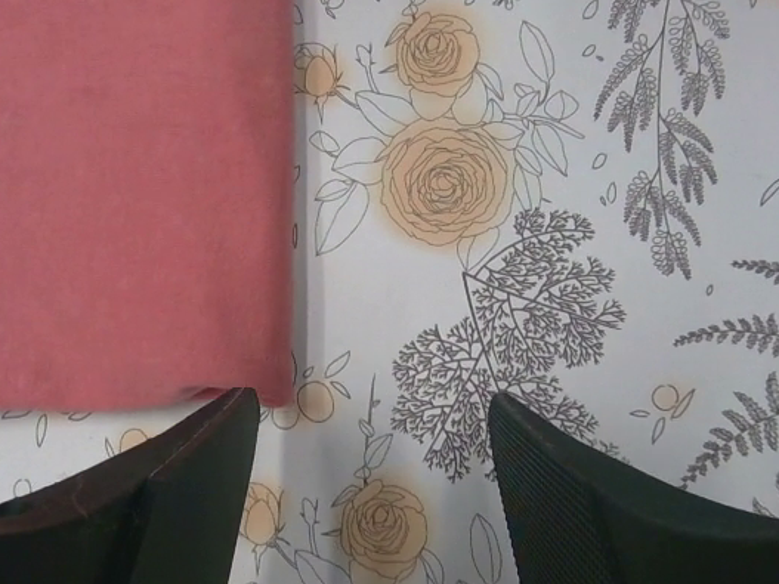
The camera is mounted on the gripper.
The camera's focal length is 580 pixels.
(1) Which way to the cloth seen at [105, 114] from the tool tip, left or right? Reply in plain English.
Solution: I'd say left.
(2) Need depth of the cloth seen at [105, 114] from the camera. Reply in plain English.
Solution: The cloth seen at [105, 114] sits about 179 mm away.
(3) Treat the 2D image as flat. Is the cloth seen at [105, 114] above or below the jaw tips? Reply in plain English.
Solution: In the 2D image, the cloth seen at [105, 114] is above the jaw tips.
